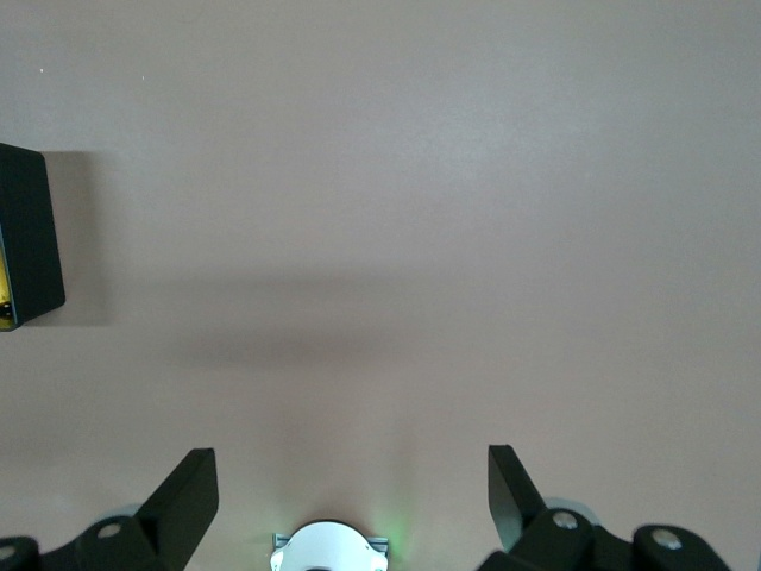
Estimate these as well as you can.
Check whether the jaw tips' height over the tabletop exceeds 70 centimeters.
No
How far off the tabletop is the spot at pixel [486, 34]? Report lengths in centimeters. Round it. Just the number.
0
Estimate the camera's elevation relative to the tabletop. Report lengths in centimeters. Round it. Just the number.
64
